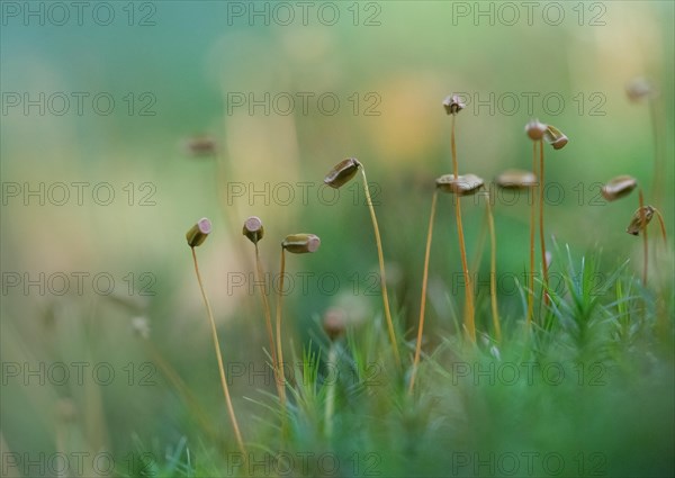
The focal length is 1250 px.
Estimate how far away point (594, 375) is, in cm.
12.3
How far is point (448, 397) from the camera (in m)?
0.127
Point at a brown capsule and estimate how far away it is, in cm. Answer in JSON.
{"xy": [459, 183], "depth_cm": 13.6}
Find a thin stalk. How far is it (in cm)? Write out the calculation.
Pixel: (464, 250)
Edges: (452, 115), (473, 340)
Apparent size = √((473 − 452)² + (340 − 115)²) = 226 px
Physical size ≈ 2.6 cm
Distance = focal length × physical size / apparent size = 1250 × 2.6 / 226 = 14.4 cm
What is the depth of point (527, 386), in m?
0.124
